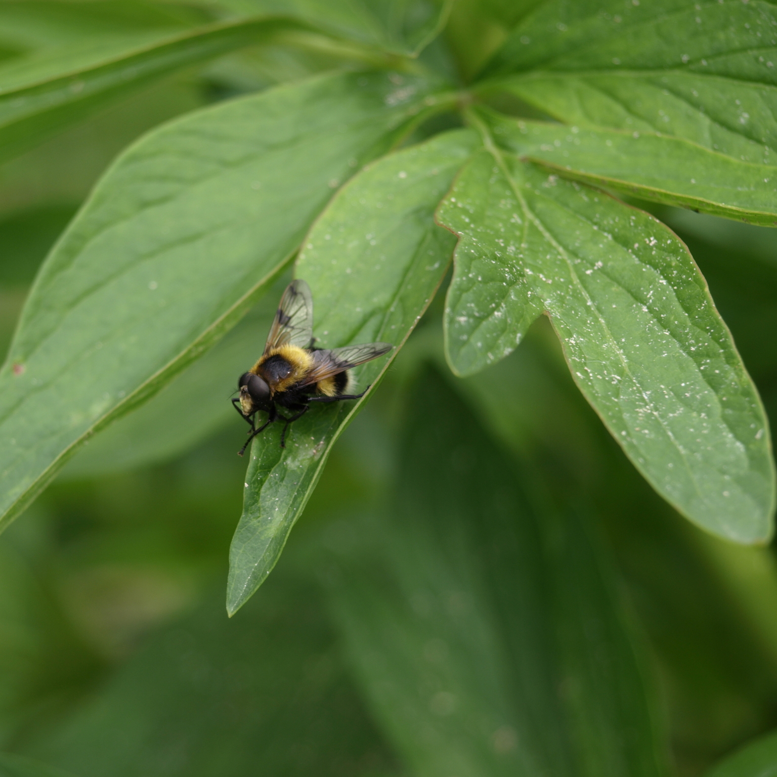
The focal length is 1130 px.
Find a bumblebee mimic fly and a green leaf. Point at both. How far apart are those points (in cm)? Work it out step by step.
Bumblebee mimic fly: pixel (297, 368), depth ≈ 13.3 cm
Green leaf: pixel (149, 289), depth ≈ 11.7 cm
Gap in the image plane ≈ 1.8 cm
Depth gap = 13.3 - 11.7 = 1.6 cm
Distance = √(gap in the image plane² + depth gap²) = √(1.8² + 1.6²) = 2.4 cm
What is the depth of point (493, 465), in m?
0.155
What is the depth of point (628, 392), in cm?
9.7
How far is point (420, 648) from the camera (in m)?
0.153
